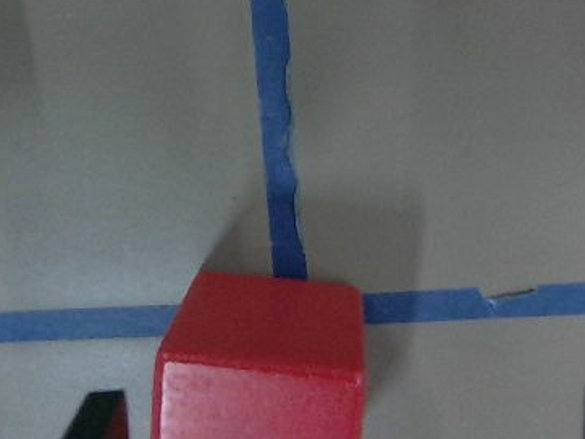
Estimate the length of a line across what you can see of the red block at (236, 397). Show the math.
Actual span: about 4.9 cm
Opposite edges: (154, 394), (364, 404)
Apparent span = sqrt((364 - 154)^2 + (404 - 394)^2) = 210 px
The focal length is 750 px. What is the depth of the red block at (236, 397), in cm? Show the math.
Distance from the camera = focal length * actual span / apparent span = 750 * 4.9 / 210 = 17.5 cm
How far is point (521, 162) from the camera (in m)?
0.21
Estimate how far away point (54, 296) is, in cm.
22.5
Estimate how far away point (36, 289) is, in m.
0.23
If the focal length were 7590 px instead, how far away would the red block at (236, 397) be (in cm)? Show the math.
Distance from the camera = focal length * actual span / apparent span = 7590 * 4.9 / 210 = 177.1 cm
